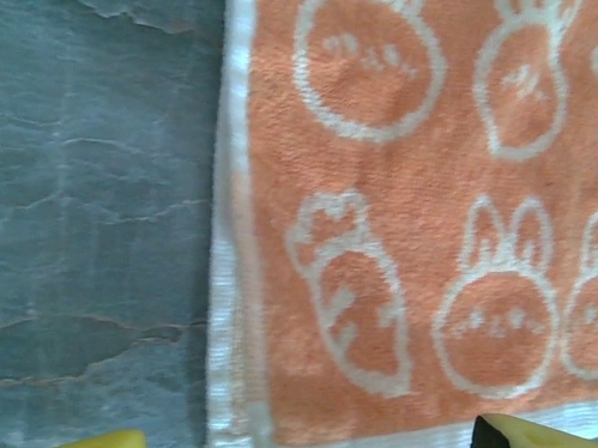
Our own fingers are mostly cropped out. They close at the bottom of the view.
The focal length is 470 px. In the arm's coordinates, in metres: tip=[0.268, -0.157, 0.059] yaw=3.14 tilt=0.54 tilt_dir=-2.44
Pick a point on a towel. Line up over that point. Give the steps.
Towel: pixel (453, 164)
Where the gripper would land: (241, 369)
Error right in the picture ≈ 0.075 m
Error up in the picture ≈ 0.060 m
Picture right, in the arm's axes = (cos(yaw), sin(yaw)) = (cos(3.14), sin(3.14)) = (-1.000, 0.002)
Picture up, in the arm's axes = (-sin(yaw), cos(yaw)) = (-0.002, -1.000)
Move = error right × picture right + error up × picture up = 0.075 × (-1.000, 0.002) + 0.060 × (-0.002, -1.000) = (-0.075, -0.060) m
Goal = tip + move = (0.268, -0.157) + (-0.075, -0.060) = (0.193, -0.217) m
Length of the move = √((-0.075)² + (-0.060)²) = 0.096 m
Lined up to begin with (within 0.02 m)? 0.096 ≥ 0.02, so no
